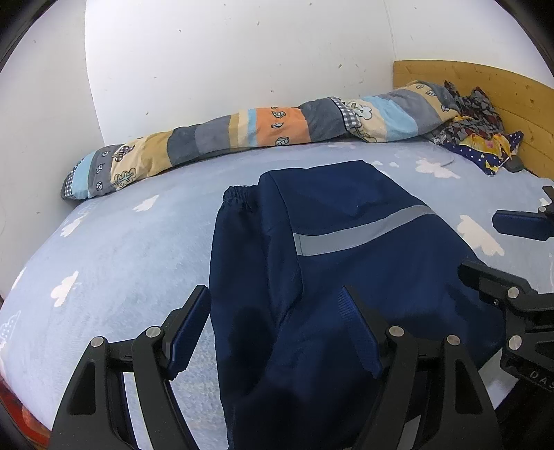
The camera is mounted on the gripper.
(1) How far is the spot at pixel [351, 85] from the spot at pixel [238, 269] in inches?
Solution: 54.5 inches
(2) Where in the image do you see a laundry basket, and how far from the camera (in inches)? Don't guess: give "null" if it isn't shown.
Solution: null
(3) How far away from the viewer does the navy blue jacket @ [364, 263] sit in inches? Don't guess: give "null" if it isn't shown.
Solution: 6.9 inches
